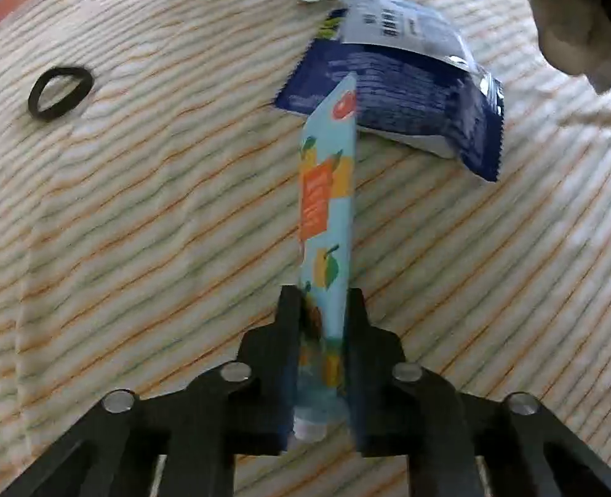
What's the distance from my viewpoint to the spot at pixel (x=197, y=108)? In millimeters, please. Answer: It's about 145mm away.
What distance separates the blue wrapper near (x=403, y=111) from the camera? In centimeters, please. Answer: The depth is 12.7cm.
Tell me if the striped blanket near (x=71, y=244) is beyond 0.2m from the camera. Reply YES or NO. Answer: NO
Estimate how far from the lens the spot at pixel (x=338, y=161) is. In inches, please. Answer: Its depth is about 3.8in.
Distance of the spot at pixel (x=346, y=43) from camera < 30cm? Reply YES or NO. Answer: YES
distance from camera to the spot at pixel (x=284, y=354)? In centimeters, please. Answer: It's 8.8cm away.
